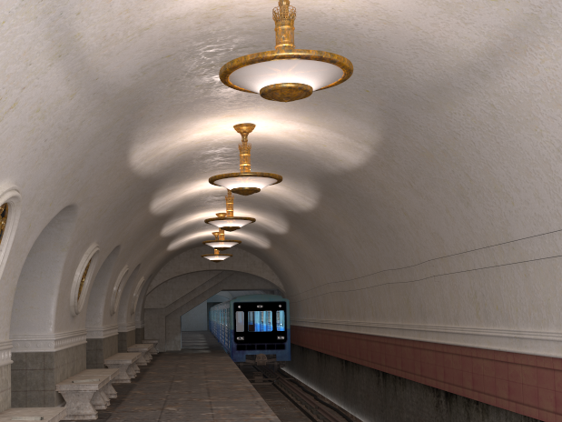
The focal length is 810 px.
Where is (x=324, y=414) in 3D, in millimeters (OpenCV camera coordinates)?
(1011, 4702, 18542)

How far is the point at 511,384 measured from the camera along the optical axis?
366 inches

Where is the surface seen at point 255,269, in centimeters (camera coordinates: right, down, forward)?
(-95, 219, 3006)

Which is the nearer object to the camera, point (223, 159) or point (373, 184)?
point (373, 184)

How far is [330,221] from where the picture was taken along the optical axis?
16.1m

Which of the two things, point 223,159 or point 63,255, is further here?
point 223,159

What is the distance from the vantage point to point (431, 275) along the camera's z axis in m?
12.0

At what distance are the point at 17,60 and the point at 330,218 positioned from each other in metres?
10.9

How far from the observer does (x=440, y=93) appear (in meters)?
7.89

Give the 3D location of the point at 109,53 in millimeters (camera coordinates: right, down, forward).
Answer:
(-1402, -1285, 6575)

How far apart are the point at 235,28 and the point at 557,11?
109 inches

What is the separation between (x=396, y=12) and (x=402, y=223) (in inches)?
230

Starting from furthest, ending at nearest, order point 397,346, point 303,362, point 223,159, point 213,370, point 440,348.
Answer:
point 303,362 → point 213,370 → point 397,346 → point 223,159 → point 440,348

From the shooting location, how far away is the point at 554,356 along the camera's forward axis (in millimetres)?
8155

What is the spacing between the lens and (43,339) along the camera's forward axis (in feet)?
36.2

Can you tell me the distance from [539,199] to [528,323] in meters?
1.64

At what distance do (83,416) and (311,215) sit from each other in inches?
286

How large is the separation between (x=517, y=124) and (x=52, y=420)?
16.7 feet

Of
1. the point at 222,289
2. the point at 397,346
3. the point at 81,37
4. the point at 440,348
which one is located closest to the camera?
the point at 81,37

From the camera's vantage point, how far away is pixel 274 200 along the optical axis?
56.8 ft

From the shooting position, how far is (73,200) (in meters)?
9.71

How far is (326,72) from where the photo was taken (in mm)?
5978

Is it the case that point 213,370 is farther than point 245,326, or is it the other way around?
point 245,326
